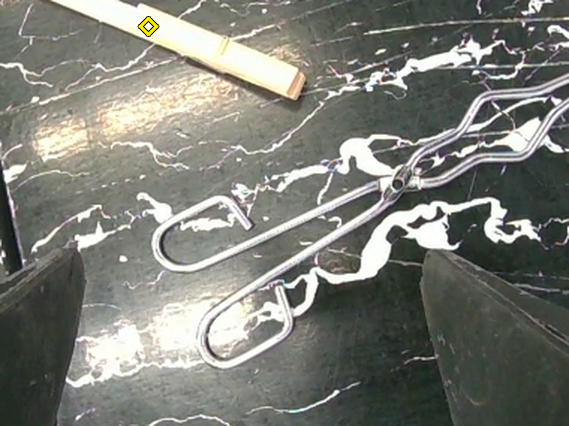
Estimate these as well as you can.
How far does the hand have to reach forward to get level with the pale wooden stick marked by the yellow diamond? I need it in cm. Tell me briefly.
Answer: Close to 16.8 centimetres.
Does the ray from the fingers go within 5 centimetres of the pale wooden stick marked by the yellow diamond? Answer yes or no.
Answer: No
